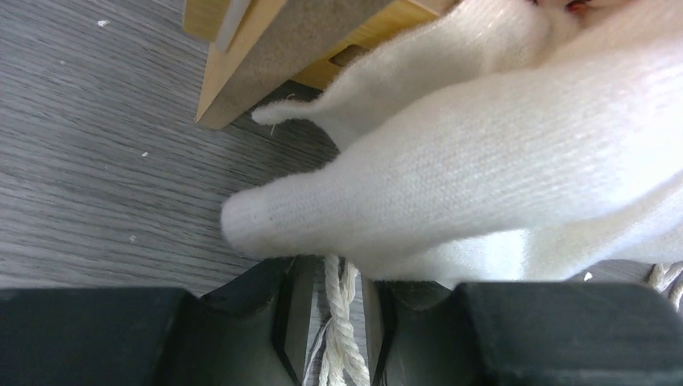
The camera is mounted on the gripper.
Operator: What's the camera's distance to the spot at pixel (481,370)?
[A] 30 mm
[B] 47 mm
Robot: A
Operator: What's the camera's distance to the spot at pixel (80,200)?
[A] 115 mm
[B] 177 mm
Robot: A
Operator: What's the camera's distance to the spot at pixel (64,211)?
[A] 113 mm
[B] 47 mm
[C] 73 mm
[D] 177 mm
Robot: A
Operator: What's the camera's distance to the spot at pixel (558,283)?
[A] 34 mm
[B] 17 mm
[C] 8 mm
Robot: A
Operator: What's the camera's distance to the spot at pixel (179,244)?
[A] 129 mm
[B] 39 mm
[C] 71 mm
Robot: A
Operator: What's the camera's distance to the spot at pixel (82,180)?
[A] 81 mm
[B] 40 mm
[C] 115 mm
[D] 57 mm
Robot: C
Operator: For this image, determine the depth of the spot at pixel (128,245).
[A] 122 mm
[B] 82 mm
[C] 55 mm
Robot: A
Operator: Q: distance between the spot at pixel (179,244) and the spot at pixel (558,283)?
[A] 126 mm
[B] 67 mm
[C] 440 mm
[D] 235 mm
Robot: A
